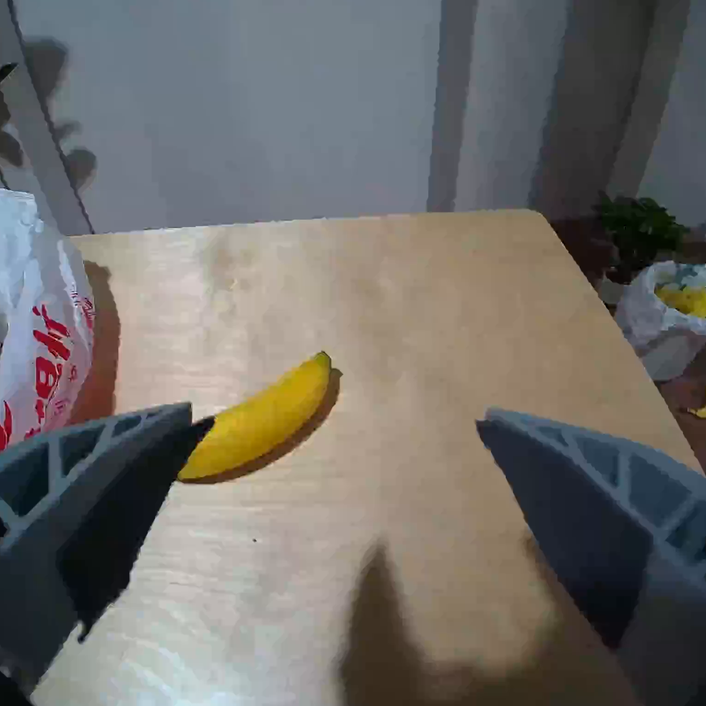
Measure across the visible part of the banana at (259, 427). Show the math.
True size: about 3.6 cm
Edges: (243, 401), (274, 451)
Size in the image = sqrt((274 - 243)^2 + (451 - 401)^2) = 59 px
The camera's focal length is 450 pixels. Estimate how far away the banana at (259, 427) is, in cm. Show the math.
Depth = focal length * true size / size in the image = 450 * 3.6 / 59 = 27.5 cm
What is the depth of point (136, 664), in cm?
19.4
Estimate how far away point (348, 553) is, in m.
0.238
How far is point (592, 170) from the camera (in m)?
1.693
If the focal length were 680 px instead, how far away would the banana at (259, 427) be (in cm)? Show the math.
Depth = focal length * true size / size in the image = 680 * 3.6 / 59 = 41.5 cm
